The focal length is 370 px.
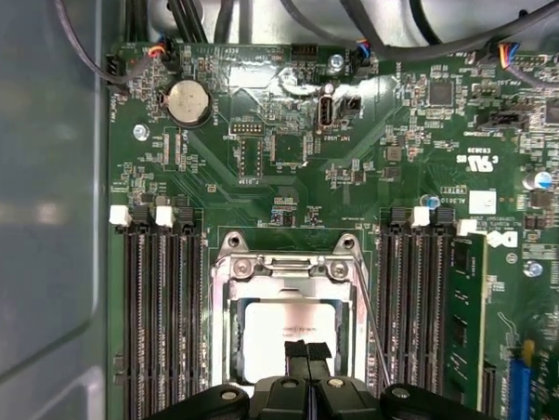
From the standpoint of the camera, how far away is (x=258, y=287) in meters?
0.173

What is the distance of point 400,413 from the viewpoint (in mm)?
101

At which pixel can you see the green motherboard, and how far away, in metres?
(293, 172), 0.180 metres

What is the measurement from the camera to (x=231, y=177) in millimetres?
180

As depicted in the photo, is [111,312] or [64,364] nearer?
[64,364]

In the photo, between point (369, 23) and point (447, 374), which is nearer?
point (369, 23)

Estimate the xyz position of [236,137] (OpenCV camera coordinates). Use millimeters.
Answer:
(-21, -35, 180)

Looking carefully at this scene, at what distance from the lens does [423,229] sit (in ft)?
0.559

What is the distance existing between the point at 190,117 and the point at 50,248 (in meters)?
0.081

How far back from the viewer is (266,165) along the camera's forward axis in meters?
0.180

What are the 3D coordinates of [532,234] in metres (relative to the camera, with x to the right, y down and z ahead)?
(0.126, 0.012, 0.179)

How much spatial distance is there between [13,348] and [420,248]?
168 millimetres

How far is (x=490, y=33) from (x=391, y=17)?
50 mm

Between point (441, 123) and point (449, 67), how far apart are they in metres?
0.028

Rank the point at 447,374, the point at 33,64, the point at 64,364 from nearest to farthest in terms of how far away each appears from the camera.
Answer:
1. the point at 33,64
2. the point at 64,364
3. the point at 447,374

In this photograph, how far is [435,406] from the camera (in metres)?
0.098

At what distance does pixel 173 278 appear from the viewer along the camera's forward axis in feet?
0.587

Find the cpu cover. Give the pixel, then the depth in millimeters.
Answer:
[286,265], 174 millimeters

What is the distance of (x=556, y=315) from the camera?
0.589ft
